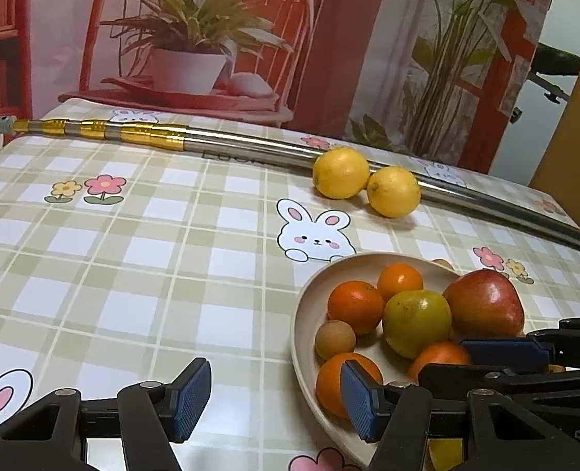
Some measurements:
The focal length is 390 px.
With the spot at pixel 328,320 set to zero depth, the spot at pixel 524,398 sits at -0.139m.
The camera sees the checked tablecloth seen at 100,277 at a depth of 0.253m.
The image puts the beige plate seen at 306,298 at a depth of 0.247m.
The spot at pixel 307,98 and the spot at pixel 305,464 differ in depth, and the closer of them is the spot at pixel 305,464.
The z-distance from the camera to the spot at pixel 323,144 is 0.543m.
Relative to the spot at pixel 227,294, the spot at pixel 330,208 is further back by 0.128m.
